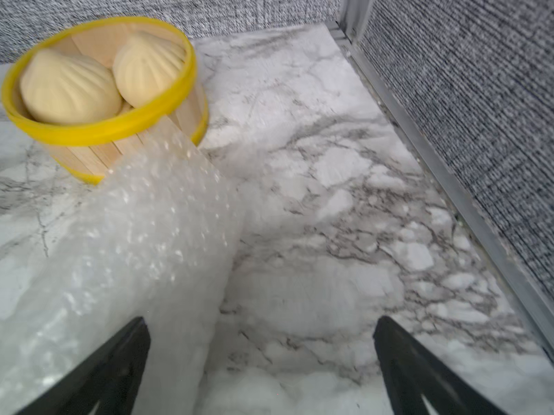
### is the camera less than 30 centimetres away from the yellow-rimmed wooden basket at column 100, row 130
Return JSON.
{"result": true}

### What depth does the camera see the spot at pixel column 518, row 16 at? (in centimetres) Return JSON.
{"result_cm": 21.9}

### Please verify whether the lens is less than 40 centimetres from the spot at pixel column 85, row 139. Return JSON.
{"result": true}

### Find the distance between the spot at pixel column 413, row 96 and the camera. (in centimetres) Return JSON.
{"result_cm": 31.4}

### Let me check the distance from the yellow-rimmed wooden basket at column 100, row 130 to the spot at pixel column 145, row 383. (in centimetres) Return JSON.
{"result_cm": 15.8}

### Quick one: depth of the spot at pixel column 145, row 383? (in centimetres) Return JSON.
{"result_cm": 9.9}

